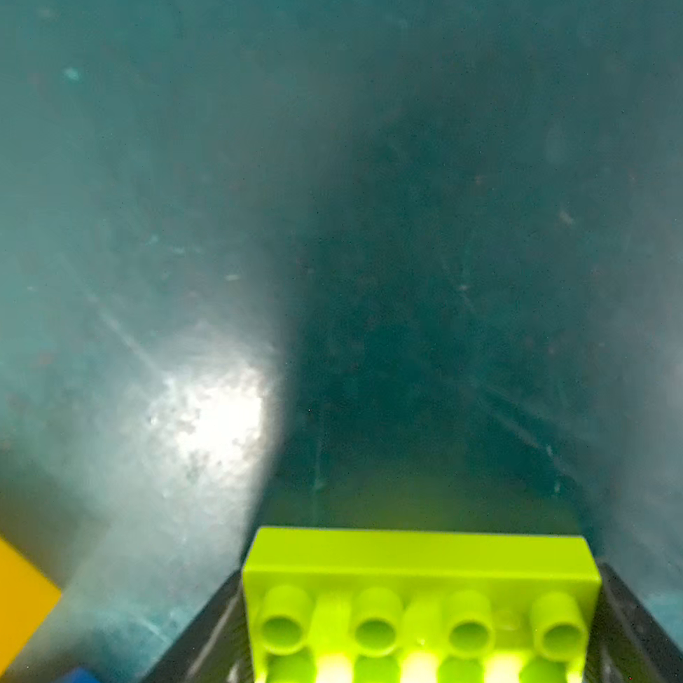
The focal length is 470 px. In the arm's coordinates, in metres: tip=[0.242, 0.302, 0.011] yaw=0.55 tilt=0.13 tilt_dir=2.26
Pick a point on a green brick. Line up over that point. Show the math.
Green brick: pixel (390, 621)
Going straight down, the gripper lands at: (405, 599)
Gap right in the image ≈ -0.002 m
Gap up in the image ≈ 0.012 m (measured in the arm's xy plane; from this camera angle, the point appears below the landing spot)
Image right, in the arm's axes = (cos(yaw), sin(yaw)) = (cos(0.55), sin(0.55)) = (0.853, 0.523)
Image up, in the arm's axes = (-sin(yaw), cos(yaw)) = (-0.523, 0.853)
Move = gap right × image right + gap up × image up = -0.002 × (0.853, 0.523) + 0.012 × (-0.523, 0.853) = (-0.008, 0.009) m
New position = tip + move = (0.242, 0.302) + (-0.008, 0.009) = (0.234, 0.311) m
Length of the move = √((-0.008)² + 0.009²) = 0.012 m
Lined up before moving (within 0.02 m)? 0.012 < 0.02, so yes
